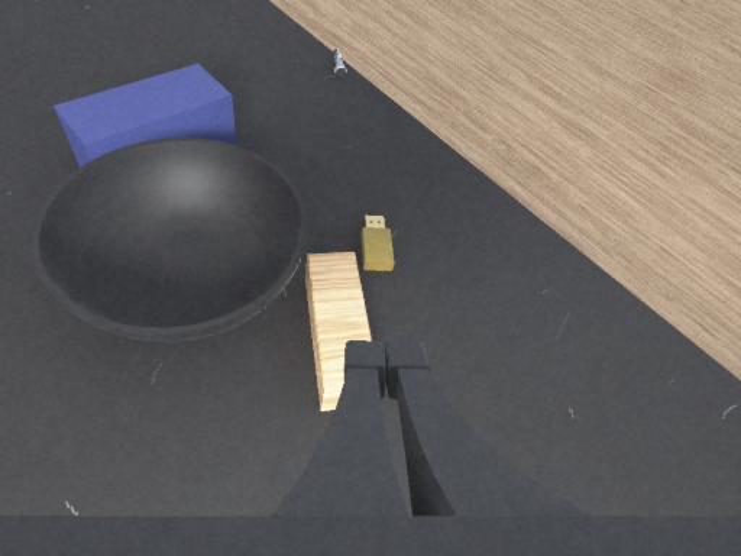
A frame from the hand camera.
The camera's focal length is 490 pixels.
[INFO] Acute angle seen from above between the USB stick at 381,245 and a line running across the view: 86°
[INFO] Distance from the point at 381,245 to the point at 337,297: 61 mm
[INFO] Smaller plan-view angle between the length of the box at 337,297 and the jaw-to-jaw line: 80°
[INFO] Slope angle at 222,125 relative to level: 90°
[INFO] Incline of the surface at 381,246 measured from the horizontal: 0°
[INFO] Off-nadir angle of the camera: 37°
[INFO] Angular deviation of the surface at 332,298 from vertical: 90°
